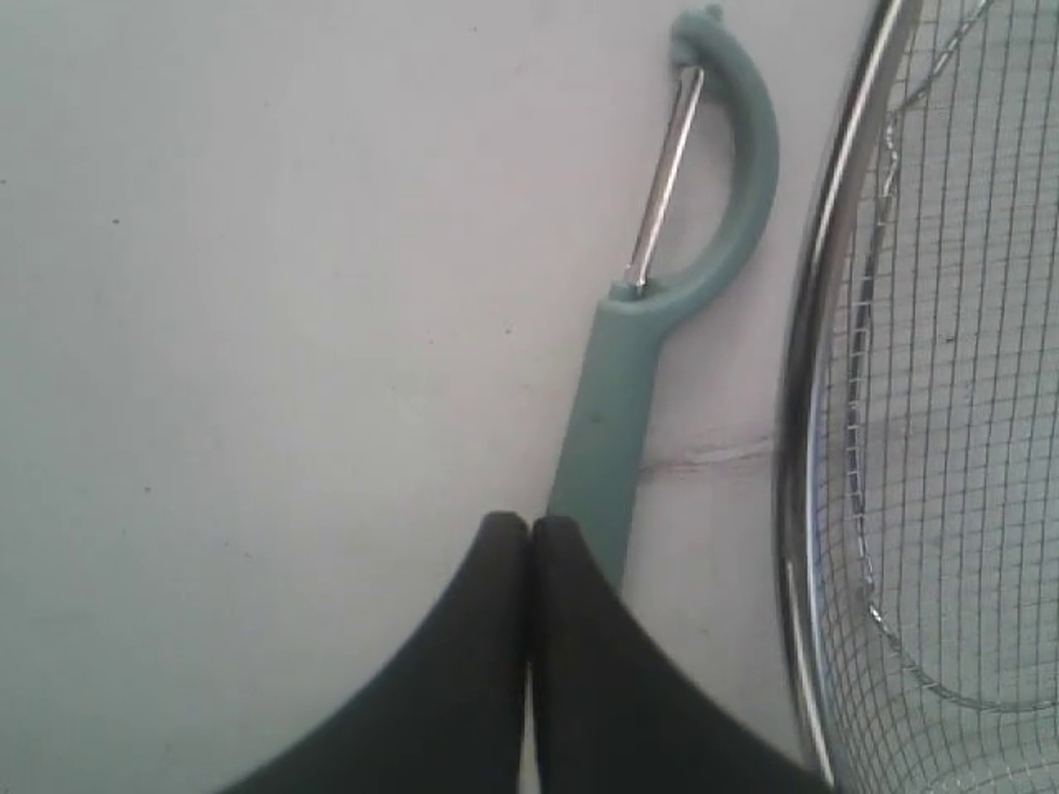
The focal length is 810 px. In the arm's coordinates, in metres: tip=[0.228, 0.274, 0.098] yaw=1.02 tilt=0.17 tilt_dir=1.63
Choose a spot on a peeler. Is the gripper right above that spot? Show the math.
Peeler: pixel (611, 416)
Spot straight below the gripper: (479, 404)
Error right in the image ≈ 0.029 m
Error up in the image ≈ 0.002 m
Image right, in the arm's axes = (cos(yaw), sin(yaw)) = (cos(1.02), sin(1.02)) = (0.523, 0.852)
Image up, in the arm's axes = (-sin(yaw), cos(yaw)) = (-0.852, 0.523)
Move = error right × image right + error up × image up = 0.029 × (0.523, 0.852) + 0.002 × (-0.852, 0.523) = (0.013, 0.026) m
Goal = tip + move = (0.228, 0.274) + (0.013, 0.026) = (0.241, 0.300) m
Distance to move = √(0.013² + 0.026²) = 0.029 m
Lined up (within 0.02 m)? 0.029 ≥ 0.02, so no
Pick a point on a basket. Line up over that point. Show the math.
Basket: pixel (793, 498)
Spot straight below the gripper: (479, 404)
Error right in the image ≈ 0.053 m
Error up in the image ≈ 0.000 m
Image right, in the arm's axes = (cos(yaw), sin(yaw)) = (cos(1.02), sin(1.02)) = (0.523, 0.852)
Image up, in the arm's axes = (-sin(yaw), cos(yaw)) = (-0.852, 0.523)
Move = error right × image right + error up × image up = 0.053 × (0.523, 0.852) + 0.000 × (-0.852, 0.523) = (0.028, 0.045) m
Goal = tip + move = (0.228, 0.274) + (0.028, 0.045) = (0.256, 0.319) m
Distance to move = √(0.028² + 0.045²) = 0.053 m
Lined up to begin with (within 0.02 m)? 0.053 ≥ 0.02, so no
